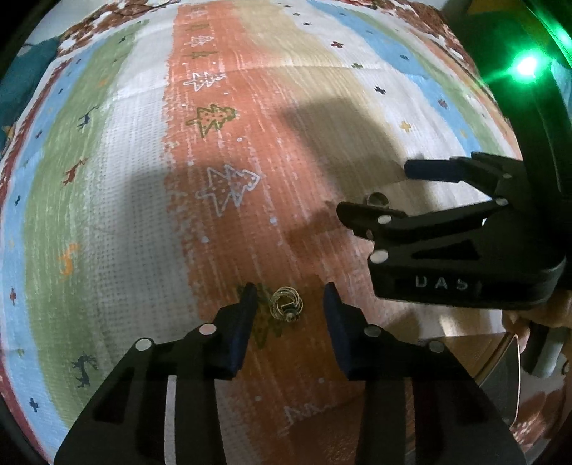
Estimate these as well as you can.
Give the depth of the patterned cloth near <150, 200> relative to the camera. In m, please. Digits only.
0.126

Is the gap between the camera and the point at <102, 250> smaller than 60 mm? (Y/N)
N

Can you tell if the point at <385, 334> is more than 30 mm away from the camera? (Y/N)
Y

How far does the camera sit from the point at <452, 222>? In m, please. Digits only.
0.074

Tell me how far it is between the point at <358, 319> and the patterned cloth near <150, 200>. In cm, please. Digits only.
14.3

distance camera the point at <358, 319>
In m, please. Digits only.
0.084

